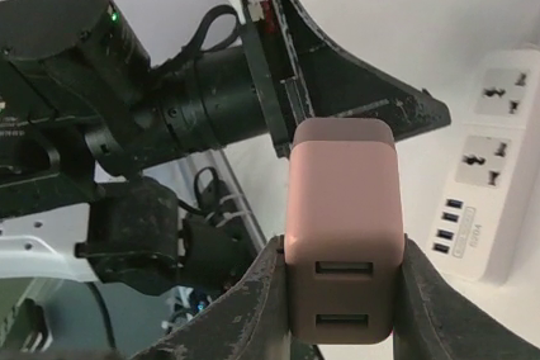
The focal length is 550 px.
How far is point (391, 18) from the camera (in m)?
0.504
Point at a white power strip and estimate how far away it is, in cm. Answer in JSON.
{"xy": [472, 242], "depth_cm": 35.1}
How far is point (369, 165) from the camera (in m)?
0.126
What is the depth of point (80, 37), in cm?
25.1
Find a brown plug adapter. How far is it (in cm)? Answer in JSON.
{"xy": [345, 209], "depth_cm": 11.6}
